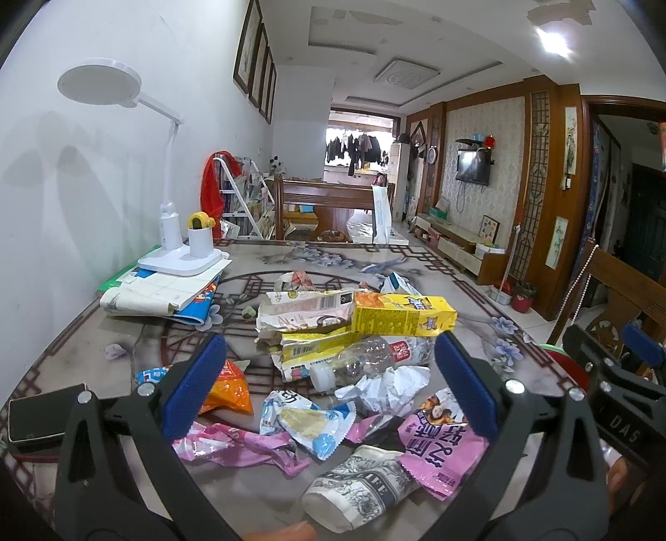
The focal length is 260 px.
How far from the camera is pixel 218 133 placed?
1.149 m

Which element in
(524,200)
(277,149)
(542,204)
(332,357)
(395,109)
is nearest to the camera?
(332,357)

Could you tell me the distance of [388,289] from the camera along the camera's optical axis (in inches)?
14.89

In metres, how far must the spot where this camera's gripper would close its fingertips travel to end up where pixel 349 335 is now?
0.193

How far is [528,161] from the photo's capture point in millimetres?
1921

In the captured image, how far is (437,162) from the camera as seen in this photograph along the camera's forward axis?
380.3 centimetres

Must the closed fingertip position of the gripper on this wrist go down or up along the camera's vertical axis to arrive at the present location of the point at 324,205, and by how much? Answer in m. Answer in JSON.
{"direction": "up", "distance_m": 0.220}

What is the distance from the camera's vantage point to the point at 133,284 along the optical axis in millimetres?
398

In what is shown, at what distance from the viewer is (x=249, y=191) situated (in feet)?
4.949

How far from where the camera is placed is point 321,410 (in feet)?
0.757

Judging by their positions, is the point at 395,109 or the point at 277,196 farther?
the point at 395,109

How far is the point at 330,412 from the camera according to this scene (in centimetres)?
21.4

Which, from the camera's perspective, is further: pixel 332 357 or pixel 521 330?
pixel 521 330

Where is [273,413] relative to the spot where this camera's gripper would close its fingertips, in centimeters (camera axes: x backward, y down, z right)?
(-7.5, 10.8, -5.4)

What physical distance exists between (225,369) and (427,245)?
3698 mm

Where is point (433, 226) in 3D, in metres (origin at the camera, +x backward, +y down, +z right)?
(-3.455, -0.498, 1.467)

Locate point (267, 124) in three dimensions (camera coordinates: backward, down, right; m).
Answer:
(-2.699, -1.638, -0.773)

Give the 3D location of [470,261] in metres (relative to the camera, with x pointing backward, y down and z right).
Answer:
(-2.597, 0.003, 1.563)

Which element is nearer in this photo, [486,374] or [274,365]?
[486,374]

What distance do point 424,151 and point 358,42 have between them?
2.657m

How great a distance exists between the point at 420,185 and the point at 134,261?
4.721 metres

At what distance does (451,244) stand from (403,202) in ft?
7.579

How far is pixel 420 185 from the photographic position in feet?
14.648

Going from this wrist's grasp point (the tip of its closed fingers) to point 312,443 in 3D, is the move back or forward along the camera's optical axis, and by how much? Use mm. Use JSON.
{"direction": "forward", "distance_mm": 51}

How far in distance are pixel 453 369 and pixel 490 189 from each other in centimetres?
336.3

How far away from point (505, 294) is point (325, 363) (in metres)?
2.447

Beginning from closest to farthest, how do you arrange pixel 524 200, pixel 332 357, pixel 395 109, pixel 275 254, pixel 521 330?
pixel 332 357 < pixel 521 330 < pixel 275 254 < pixel 524 200 < pixel 395 109
